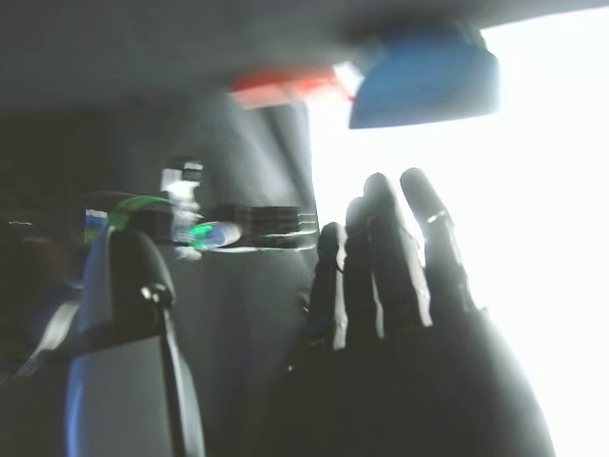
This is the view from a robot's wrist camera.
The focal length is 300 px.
What distance is the surface at (x=504, y=96) from the camera at, in inches? Format: JSON
Answer: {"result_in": 8.4}
